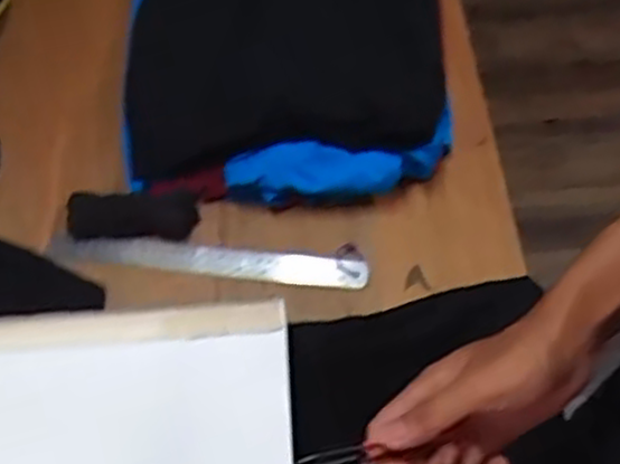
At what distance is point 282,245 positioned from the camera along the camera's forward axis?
2.785 feet

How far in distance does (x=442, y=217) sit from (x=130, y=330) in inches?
15.13

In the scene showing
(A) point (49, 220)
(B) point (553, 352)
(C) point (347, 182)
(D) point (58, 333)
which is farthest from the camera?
(A) point (49, 220)

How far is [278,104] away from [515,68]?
2.517 feet

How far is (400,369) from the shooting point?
70.6 cm

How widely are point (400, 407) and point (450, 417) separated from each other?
38mm

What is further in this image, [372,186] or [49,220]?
[49,220]

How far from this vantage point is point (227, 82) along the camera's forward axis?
1354 mm

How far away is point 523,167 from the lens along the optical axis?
177.5 cm

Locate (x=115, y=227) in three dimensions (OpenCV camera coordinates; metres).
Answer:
(-0.197, -0.006, 0.841)

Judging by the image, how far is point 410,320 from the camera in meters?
0.74

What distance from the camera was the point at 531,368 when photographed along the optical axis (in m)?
0.47

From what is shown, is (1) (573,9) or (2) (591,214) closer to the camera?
(2) (591,214)

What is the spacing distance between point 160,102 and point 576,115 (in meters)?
1.03

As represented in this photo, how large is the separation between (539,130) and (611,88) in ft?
0.80

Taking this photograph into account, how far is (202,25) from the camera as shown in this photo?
49.19 inches

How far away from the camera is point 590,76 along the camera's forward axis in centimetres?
193.3

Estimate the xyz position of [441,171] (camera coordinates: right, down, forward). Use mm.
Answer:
(142, -65, 867)

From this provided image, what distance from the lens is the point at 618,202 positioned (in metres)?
1.74

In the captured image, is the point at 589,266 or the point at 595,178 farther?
the point at 595,178

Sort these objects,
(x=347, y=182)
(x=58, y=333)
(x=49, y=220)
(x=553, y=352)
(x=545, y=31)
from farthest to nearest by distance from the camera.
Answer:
(x=545, y=31), (x=49, y=220), (x=347, y=182), (x=58, y=333), (x=553, y=352)

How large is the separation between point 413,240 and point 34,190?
1.391ft

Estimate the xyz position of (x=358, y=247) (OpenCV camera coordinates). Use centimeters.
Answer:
(5.1, 1.6, 85.1)
